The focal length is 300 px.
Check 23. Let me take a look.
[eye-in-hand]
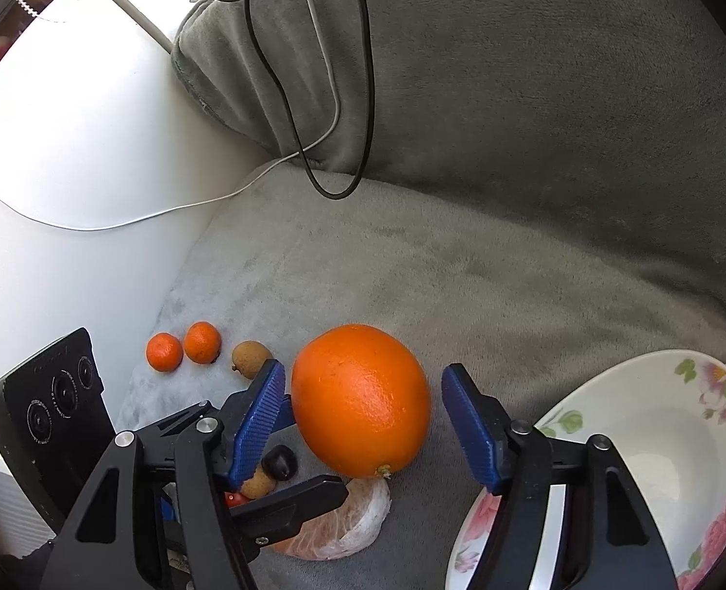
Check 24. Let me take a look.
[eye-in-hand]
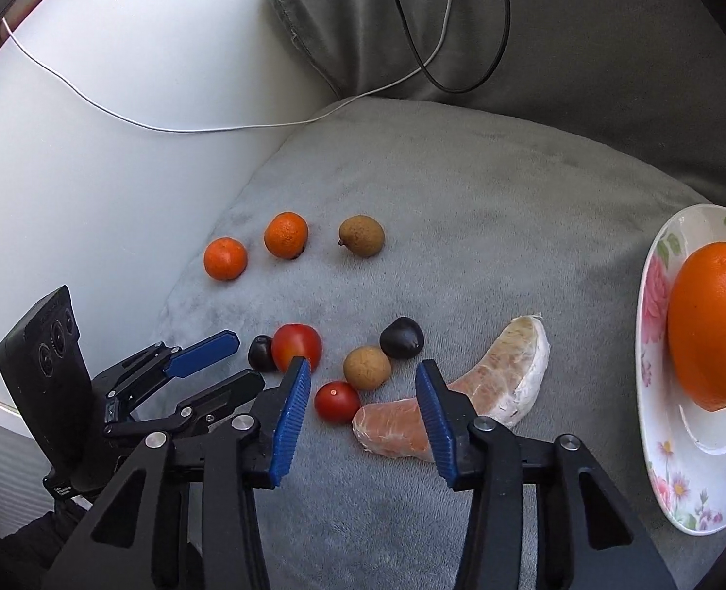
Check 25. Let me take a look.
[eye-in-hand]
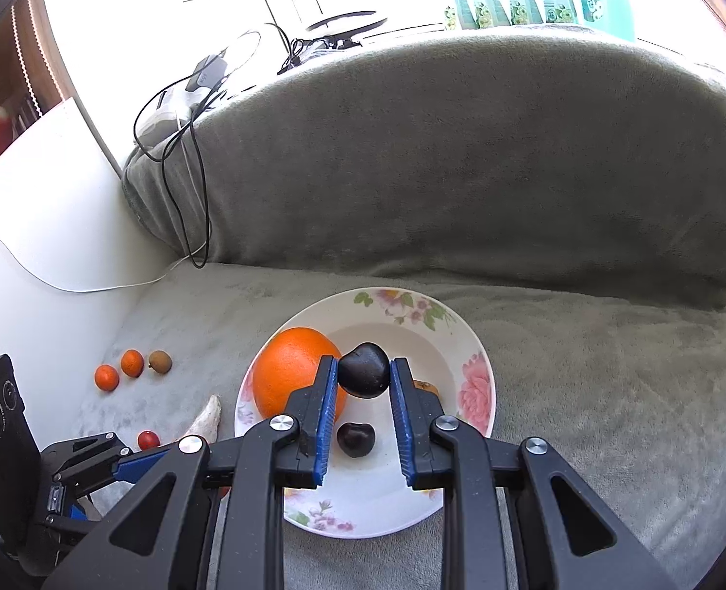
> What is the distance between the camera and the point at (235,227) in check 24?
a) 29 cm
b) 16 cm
a
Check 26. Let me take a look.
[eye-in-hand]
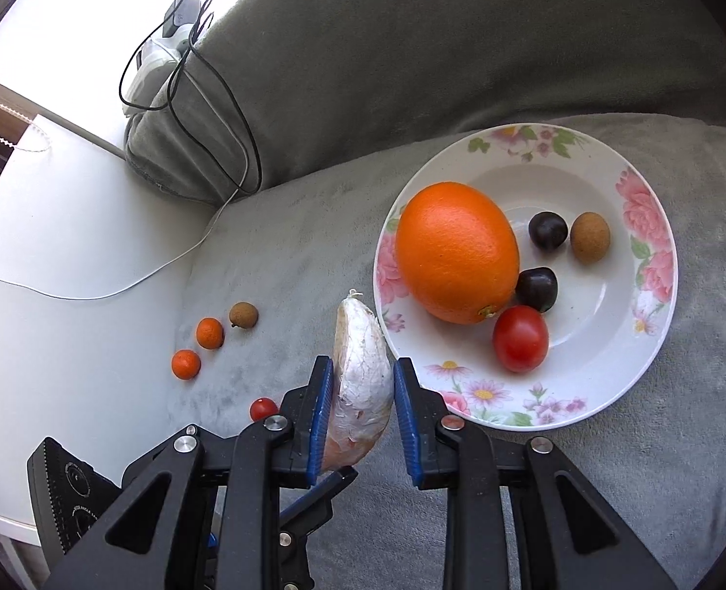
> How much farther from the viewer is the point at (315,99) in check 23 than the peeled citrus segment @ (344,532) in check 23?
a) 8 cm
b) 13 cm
a
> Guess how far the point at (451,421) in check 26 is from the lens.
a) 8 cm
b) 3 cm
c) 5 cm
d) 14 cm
a
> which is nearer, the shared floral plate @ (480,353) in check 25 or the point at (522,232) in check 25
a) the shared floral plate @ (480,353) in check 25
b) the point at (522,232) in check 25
a
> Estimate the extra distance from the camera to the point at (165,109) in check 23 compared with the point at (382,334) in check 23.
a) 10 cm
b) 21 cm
a
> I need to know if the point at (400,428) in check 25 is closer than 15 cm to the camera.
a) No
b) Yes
b
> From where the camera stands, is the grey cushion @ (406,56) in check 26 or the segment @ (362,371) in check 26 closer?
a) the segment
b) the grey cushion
a
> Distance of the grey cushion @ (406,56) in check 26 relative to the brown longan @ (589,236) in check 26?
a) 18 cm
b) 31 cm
a
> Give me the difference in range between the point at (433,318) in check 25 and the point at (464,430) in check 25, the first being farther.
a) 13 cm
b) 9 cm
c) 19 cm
a
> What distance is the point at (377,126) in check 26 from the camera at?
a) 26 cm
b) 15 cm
a
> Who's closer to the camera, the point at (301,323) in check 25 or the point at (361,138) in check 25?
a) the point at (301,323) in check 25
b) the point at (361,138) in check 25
b
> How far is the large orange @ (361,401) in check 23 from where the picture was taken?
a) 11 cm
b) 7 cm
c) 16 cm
a
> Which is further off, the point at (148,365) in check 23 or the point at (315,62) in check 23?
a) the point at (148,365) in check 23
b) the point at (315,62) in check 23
a
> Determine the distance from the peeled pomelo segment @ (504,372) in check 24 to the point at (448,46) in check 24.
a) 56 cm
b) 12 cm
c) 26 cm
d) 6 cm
c
